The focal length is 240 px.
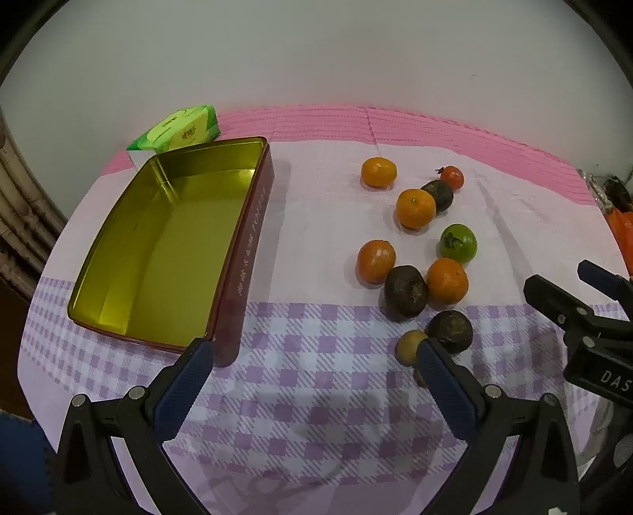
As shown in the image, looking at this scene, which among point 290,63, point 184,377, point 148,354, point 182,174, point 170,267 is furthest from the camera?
point 290,63

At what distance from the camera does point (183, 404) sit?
0.072 m

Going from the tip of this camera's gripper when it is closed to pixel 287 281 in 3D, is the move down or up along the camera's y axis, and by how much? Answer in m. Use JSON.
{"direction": "up", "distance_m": 0.025}

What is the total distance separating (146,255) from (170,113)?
1.277ft

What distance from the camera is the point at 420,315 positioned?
182mm

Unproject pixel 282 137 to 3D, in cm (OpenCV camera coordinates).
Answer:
(-5.1, -20.2, 33.3)

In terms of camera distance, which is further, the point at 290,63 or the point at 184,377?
the point at 290,63

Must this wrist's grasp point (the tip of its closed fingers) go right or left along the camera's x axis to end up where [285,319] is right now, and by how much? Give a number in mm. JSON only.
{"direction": "left", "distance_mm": 23}

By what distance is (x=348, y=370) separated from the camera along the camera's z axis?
16.3 centimetres

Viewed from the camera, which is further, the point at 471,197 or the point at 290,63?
the point at 290,63

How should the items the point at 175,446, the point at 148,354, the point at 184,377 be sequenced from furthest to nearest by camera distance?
the point at 148,354, the point at 175,446, the point at 184,377

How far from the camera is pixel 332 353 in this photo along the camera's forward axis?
0.169 meters

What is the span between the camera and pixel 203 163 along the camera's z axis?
0.265m

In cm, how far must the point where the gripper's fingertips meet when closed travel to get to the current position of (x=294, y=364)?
5.2

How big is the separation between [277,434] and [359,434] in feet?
0.185

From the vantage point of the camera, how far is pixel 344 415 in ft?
0.476

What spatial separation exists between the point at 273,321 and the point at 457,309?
15.6 centimetres

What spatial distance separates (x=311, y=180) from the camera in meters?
0.272

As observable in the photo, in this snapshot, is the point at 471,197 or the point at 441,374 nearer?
the point at 441,374

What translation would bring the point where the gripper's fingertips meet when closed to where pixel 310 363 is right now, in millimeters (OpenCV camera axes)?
(-4, 32, 36)

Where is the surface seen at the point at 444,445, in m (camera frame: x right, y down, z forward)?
(0.095, 0.129, 0.126)

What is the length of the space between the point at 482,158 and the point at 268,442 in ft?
1.566

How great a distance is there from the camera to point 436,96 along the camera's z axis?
0.339 m

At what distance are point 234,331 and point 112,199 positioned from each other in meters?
0.353

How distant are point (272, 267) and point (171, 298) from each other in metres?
0.101

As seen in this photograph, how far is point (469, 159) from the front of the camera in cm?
29.4

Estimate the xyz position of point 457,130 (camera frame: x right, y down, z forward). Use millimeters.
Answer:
(274, -267, 355)
